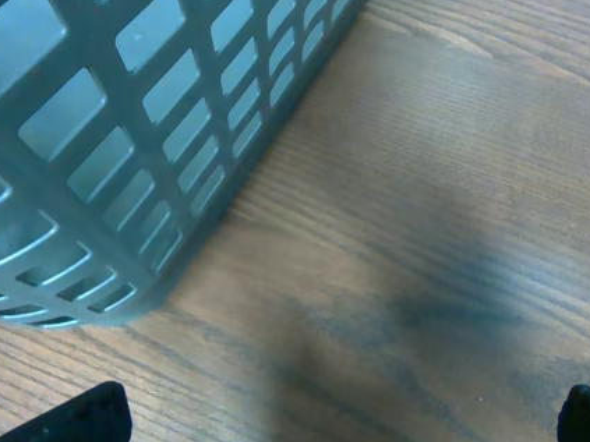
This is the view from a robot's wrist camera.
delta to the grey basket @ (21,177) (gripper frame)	76 millimetres left; 40 millimetres up; 33 millimetres forward
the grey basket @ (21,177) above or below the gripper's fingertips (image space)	above
